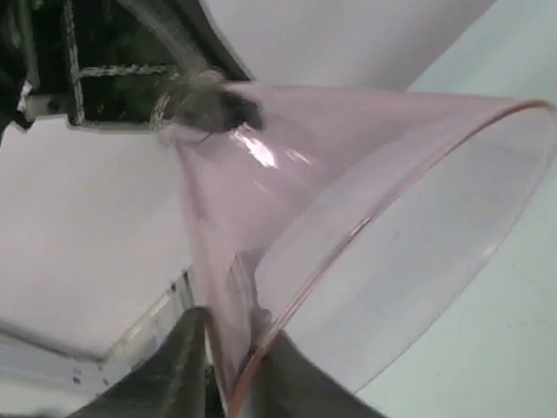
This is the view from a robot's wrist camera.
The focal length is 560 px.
The range from the camera to the spot at x=450, y=86 is 677 millimetres.
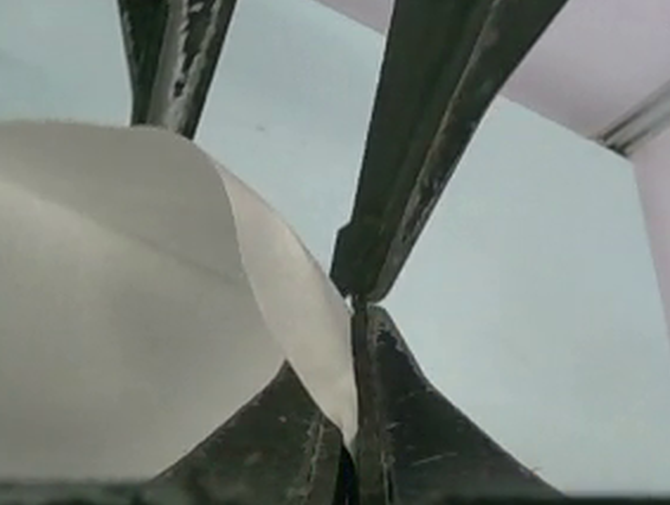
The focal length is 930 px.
The range from the camera to the spot at x=301, y=295 is 137 millimetres.
